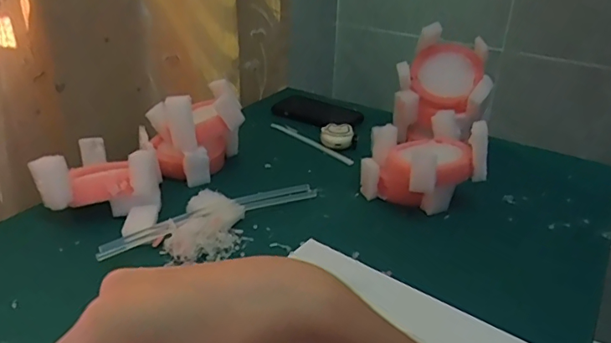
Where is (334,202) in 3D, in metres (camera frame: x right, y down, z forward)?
(0.036, 0.039, 0.622)

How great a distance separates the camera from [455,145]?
60.9 cm

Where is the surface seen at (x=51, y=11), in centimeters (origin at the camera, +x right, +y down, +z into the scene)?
(-33.8, -21.3, 65.8)

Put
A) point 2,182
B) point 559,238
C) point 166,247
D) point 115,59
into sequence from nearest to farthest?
point 166,247 < point 559,238 < point 2,182 < point 115,59

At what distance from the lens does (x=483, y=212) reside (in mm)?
596

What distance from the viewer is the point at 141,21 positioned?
76.1 centimetres

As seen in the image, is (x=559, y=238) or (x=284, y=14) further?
(x=284, y=14)

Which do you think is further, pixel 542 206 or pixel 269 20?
pixel 269 20

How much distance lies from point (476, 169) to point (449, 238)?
0.309 ft

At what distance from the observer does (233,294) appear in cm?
18.2

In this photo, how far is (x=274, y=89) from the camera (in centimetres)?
104.6

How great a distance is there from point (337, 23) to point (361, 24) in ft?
0.21

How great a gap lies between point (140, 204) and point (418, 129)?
400 mm

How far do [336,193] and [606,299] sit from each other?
32.34 inches

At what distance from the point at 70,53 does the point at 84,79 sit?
0.138ft

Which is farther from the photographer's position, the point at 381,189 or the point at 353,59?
the point at 353,59

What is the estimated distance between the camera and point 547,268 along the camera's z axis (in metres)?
0.61

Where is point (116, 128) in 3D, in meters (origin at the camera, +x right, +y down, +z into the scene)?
(-0.303, -0.069, 0.796)

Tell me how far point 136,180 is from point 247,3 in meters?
0.51

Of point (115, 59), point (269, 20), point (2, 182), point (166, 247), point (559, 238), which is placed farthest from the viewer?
point (269, 20)

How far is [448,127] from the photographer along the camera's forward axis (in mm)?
623

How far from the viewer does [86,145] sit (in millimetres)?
625

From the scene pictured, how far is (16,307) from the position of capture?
45.3cm
